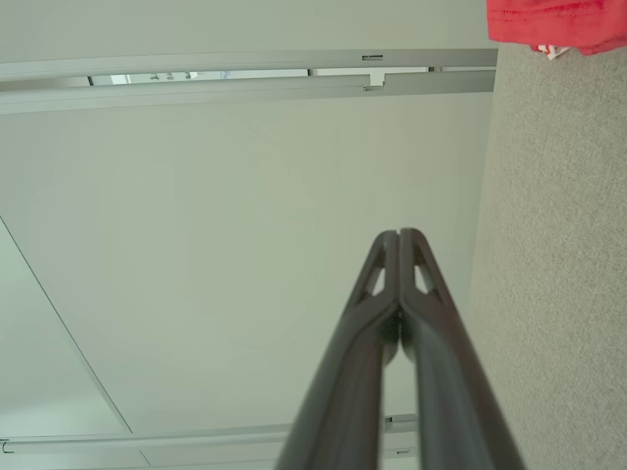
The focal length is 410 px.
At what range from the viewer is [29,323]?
3.859ft

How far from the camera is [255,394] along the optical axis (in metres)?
1.26

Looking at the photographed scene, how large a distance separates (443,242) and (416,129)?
272mm

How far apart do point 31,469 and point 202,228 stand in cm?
133.0

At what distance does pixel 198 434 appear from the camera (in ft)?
4.62

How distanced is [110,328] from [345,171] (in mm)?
759

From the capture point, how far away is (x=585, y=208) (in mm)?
218

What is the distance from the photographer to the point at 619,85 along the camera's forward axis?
0.18 metres

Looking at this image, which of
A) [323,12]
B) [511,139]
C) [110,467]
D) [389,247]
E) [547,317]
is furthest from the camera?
[110,467]

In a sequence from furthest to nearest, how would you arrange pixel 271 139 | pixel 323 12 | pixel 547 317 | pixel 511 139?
pixel 271 139 > pixel 323 12 > pixel 511 139 > pixel 547 317

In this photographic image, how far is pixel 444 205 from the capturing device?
834 mm

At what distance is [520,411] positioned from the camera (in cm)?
34.6

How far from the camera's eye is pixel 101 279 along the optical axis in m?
1.06

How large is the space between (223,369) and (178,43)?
0.85 meters

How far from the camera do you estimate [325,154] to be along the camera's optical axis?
804 millimetres

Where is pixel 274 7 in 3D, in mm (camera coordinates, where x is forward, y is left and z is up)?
(665, 64, 371)

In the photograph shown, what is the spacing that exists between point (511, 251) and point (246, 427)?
48.30 inches

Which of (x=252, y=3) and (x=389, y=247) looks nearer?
(x=389, y=247)

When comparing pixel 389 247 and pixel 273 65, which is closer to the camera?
pixel 389 247

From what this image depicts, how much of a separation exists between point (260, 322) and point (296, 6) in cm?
74.1

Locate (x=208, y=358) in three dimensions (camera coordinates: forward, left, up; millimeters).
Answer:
(1190, 274, -329)

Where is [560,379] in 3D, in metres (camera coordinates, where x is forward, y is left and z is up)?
(0.267, -0.171, -0.102)

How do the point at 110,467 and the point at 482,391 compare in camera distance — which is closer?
the point at 482,391
